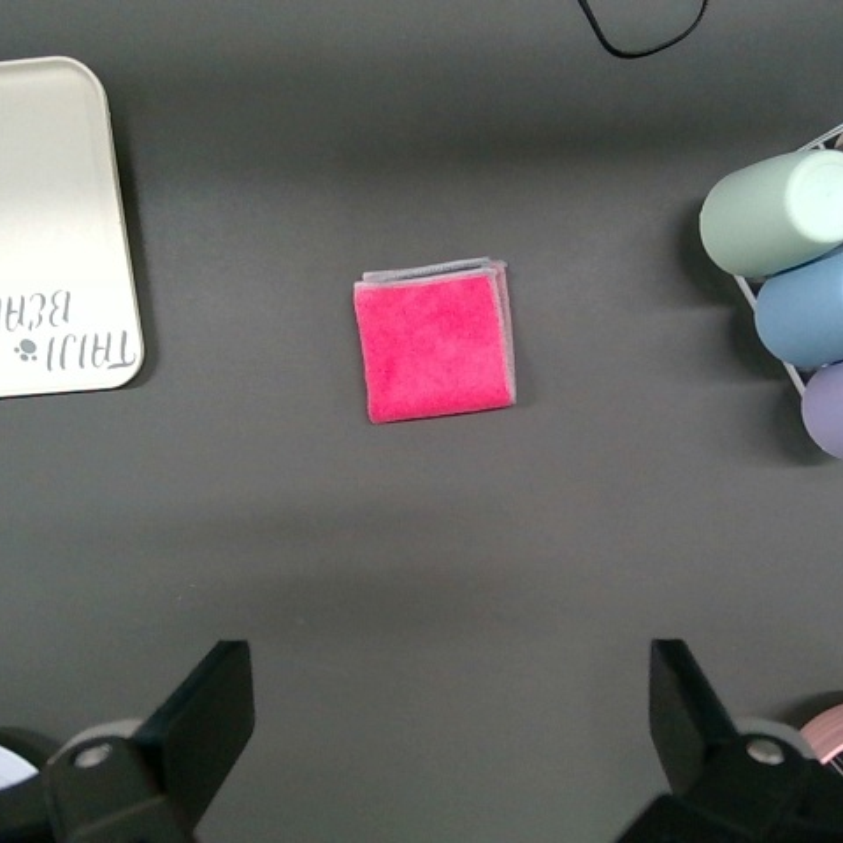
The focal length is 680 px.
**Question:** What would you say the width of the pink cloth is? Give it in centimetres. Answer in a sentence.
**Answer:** The physical width of the pink cloth comes out to 12.1 cm.

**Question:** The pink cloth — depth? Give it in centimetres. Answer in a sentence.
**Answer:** The image puts the pink cloth at a depth of 54.7 cm.

